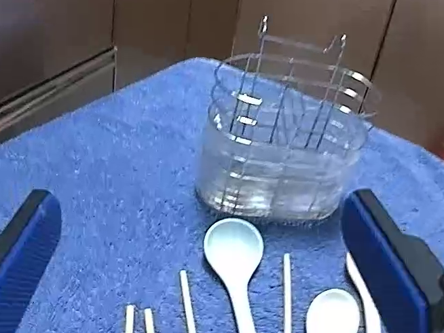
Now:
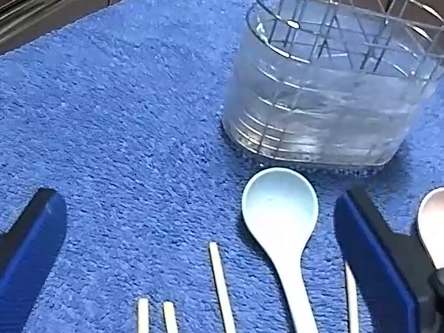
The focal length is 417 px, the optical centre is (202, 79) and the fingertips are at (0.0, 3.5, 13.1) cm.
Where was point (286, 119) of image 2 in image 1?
[238, 183]
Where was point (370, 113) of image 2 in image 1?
[303, 179]
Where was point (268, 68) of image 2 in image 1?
[222, 147]
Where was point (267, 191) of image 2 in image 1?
[223, 235]
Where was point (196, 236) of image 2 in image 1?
[171, 266]
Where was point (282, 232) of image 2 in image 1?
[234, 266]
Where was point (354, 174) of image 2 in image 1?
[299, 225]
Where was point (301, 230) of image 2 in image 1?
[249, 265]
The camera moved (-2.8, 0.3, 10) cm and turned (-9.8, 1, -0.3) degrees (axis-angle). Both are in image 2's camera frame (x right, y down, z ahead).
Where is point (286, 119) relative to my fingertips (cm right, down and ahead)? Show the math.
Same point in image 1: (238, 183)
Lens distortion: small
Without the rotation = (238, 183) rotated by (9.8, -1, 0.3) degrees = (229, 110)
Shift in x = 229 - 286 = -57 px
Pixels from centre = 229 - 202 = 27 px
Depth = (focal length · move right - pixels from centre · move ahead) / shift = (417 · (-2.8) - 27 · 10) / (-57) = (-1167.6 - 270) / (-57) = -1437.6 / (-57) = 25.2 cm
Right of the camera = (x - centre x) · depth / focal length = (286 - 202) · 25.2 / 417 = 5.1 cm
Down from the camera = (y - centre y) · depth / focal length = (119 - 79) · 25.2 / 417 = 2.4 cm
From the fingertips = (right, down, depth) - fingertips = (5.1, 2.4, 25.2) - (0.0, 3.5, 13.1) = (5.1, -1.1, 12.1) cm
If I closed now, would that point be between the fingertips? no
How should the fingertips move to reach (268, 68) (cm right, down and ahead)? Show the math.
Same point in image 1: (222, 147)
Lens distortion: small
Without the rotation = (222, 147) rotated by (9.8, -1, 0.3) degrees = (214, 75)
Shift in x = 214 - 268 = -54 px
Pixels from centre = 214 - 202 = 12 px
Depth = (focal length · move right - pixels from centre · move ahead) / shift = (417 · (-2.8) - 12 · 10) / (-54) = (-1167.6 - 120) / (-54) = -1287.6 / (-54) = 23.8 cm
Right of the camera = (x - centre x) · depth / focal length = (268 - 202) · 23.8 / 417 = 3.8 cm
Down from the camera = (y - centre y) · depth / focal length = (68 - 79) · 23.8 / 417 = -0.6 cm
From the fingertips = (right, down, depth) - fingertips = (3.8, -0.6, 23.8) - (0.0, 3.5, 13.1) = (3.8, -4.1, 10.7) cm
If I closed now, would that point be between the fingertips? no
